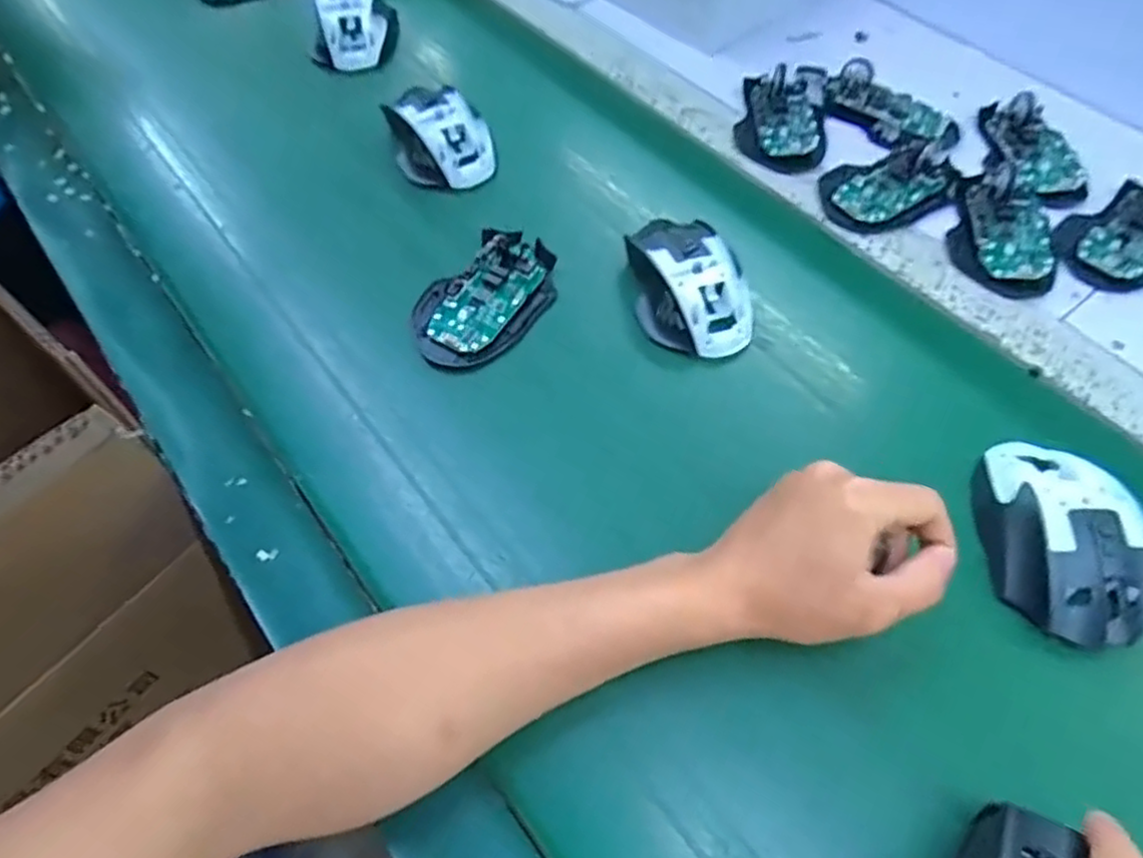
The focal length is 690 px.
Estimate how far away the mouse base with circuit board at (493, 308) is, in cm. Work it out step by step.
Edges: (542, 241), (426, 361)
Real size ≈ 11.1 cm
Size in the image = √((542 − 426)² + (361 − 241)²) = 167 px
Distance from the camera = focal length × real size / size in the image = 690 × 11.1 / 167 = 45.9 cm
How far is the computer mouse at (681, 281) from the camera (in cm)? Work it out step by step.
Edges: (698, 219), (698, 358)
Real size ≈ 9.2 cm
Size in the image = 358 − 219 = 139 px
Distance from the camera = focal length × real size / size in the image = 690 × 9.2 / 139 = 45.7 cm
